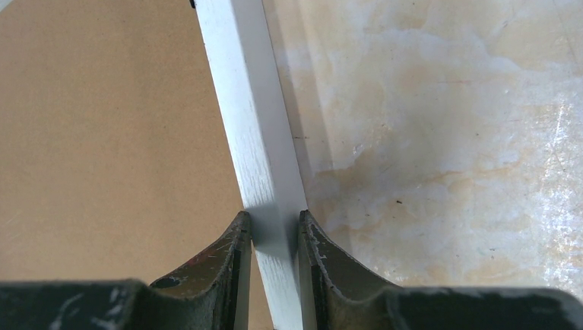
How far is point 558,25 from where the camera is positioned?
10.5 cm

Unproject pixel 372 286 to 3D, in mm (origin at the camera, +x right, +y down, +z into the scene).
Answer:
(18, 27, 72)

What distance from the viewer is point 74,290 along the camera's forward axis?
0.03 m

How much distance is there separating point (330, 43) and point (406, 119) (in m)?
0.04

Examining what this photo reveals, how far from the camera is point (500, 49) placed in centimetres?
11.3

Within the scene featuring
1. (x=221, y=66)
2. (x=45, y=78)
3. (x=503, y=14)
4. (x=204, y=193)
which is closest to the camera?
(x=503, y=14)

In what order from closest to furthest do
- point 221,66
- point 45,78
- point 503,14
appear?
point 503,14 < point 221,66 < point 45,78

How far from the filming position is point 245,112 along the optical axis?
0.14 meters

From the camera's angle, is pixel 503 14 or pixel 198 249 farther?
pixel 198 249

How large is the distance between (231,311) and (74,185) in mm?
199

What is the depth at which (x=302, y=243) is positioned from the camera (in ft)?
0.43

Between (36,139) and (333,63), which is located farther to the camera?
(36,139)

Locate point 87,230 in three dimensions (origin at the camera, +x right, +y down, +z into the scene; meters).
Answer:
(-0.143, 0.046, 0.225)

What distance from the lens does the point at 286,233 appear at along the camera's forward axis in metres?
0.14

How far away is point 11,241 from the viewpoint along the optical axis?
282mm

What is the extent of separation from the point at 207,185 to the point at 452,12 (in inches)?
5.20

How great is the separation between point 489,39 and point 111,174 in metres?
0.21

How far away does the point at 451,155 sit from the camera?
0.414 feet

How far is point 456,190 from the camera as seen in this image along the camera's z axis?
0.418 ft

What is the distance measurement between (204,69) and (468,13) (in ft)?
0.37

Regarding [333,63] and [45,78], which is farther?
[45,78]

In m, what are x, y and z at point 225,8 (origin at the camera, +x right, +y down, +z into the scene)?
(-0.027, -0.064, 0.135)
